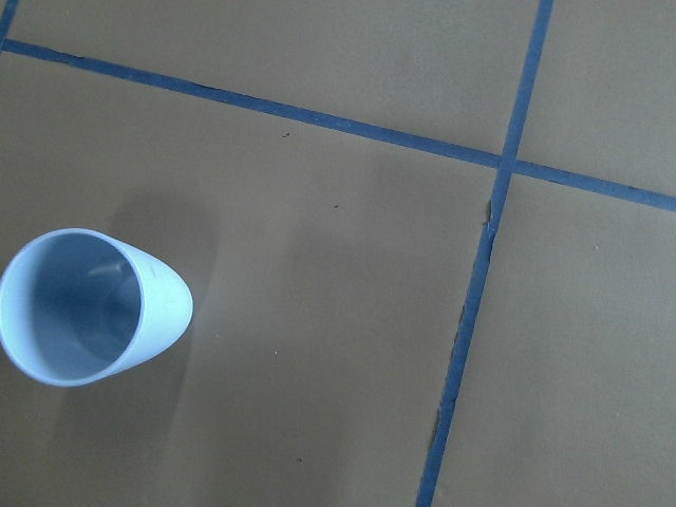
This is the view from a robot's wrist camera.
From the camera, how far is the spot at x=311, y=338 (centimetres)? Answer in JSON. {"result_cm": 33.8}
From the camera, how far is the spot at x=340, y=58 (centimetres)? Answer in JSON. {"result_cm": 36.1}
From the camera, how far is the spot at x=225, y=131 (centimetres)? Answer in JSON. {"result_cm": 35.9}
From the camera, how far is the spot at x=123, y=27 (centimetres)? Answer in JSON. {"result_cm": 37.4}
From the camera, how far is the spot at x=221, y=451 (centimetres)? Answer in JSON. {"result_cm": 33.2}
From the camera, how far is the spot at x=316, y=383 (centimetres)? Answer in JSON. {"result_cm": 33.4}
